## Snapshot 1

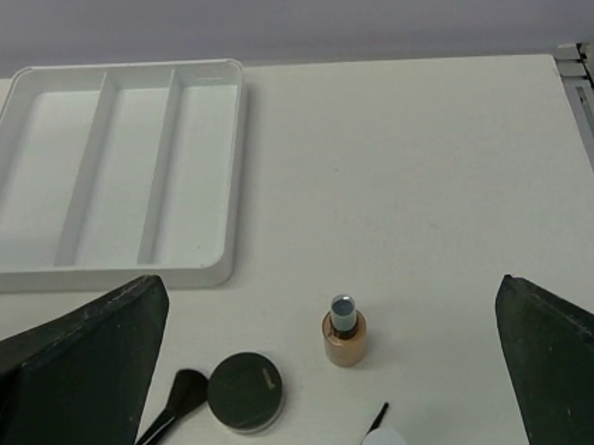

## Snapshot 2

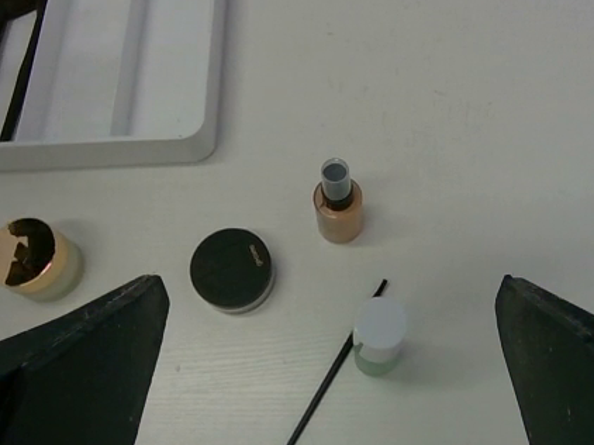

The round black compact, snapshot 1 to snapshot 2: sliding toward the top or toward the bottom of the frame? toward the top
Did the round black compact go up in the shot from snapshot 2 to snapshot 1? no
